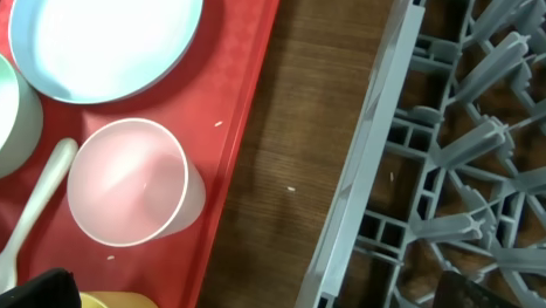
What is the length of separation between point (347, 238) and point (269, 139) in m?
0.137

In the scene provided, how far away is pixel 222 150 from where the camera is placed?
30.5 cm

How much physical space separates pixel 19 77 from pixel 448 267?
36.1 centimetres

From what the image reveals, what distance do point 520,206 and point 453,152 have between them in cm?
6.0

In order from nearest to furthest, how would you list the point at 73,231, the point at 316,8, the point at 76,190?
the point at 76,190 < the point at 73,231 < the point at 316,8

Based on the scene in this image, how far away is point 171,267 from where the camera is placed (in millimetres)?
288

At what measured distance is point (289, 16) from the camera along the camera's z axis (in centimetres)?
33.0

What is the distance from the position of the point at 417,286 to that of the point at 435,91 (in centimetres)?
14.4

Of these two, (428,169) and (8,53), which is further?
(8,53)

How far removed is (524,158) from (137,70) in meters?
0.312

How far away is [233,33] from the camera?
0.329 meters

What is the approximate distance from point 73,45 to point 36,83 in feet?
0.163

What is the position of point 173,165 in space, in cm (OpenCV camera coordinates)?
(-7.9, 0.9, 29.7)

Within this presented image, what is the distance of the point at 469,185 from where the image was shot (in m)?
0.273

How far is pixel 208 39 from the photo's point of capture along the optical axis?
330 mm

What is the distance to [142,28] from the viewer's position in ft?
1.109

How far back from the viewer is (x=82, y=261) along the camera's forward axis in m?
0.296

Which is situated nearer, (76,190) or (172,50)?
(76,190)

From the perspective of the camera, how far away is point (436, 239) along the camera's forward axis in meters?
0.249

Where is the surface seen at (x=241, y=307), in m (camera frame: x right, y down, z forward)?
(-0.024, 0.113, 0.280)

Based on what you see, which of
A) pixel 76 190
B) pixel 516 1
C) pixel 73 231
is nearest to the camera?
pixel 76 190

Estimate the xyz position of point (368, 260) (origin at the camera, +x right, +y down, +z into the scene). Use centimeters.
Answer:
(6.8, 7.6, 27.5)

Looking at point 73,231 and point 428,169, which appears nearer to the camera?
point 428,169
